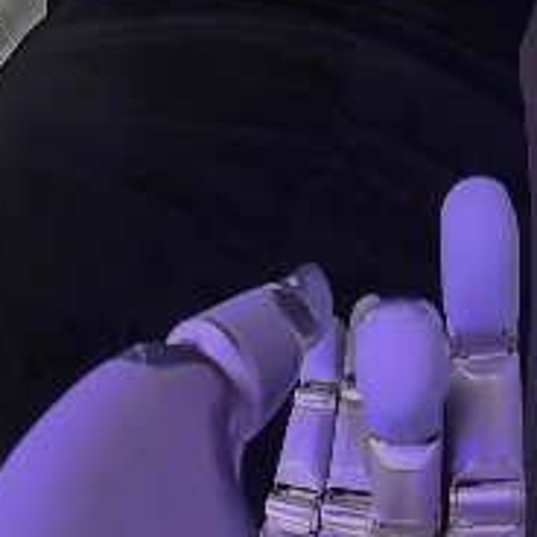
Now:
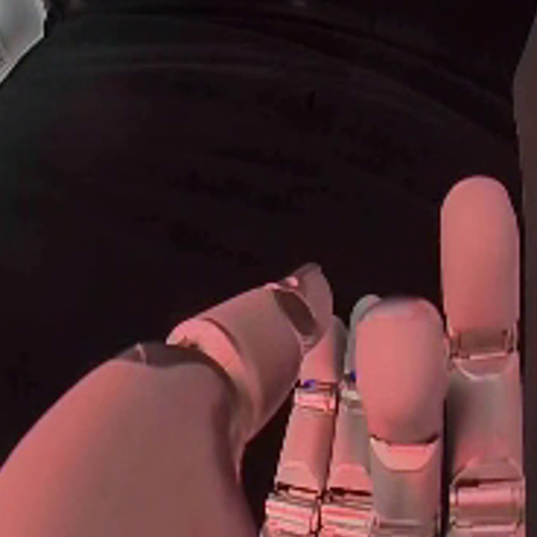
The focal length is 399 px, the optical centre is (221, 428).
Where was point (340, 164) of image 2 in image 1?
[346, 134]
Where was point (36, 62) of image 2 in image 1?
[40, 40]
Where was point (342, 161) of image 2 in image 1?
[349, 131]
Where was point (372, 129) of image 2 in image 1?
[378, 100]
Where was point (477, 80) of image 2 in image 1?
[482, 51]
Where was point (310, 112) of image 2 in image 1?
[316, 83]
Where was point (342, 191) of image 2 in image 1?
[349, 160]
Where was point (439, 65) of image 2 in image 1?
[444, 36]
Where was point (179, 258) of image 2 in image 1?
[188, 228]
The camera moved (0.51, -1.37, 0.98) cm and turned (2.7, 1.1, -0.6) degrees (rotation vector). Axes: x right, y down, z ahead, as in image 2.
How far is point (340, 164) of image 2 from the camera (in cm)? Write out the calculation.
Same point in image 1: (346, 134)
Lens distortion: too large to triangulate
Estimated depth ≈ 66.3 cm
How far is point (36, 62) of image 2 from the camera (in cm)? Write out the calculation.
Same point in image 1: (40, 40)
Lens distortion: too large to triangulate
Estimated depth ≈ 108.1 cm
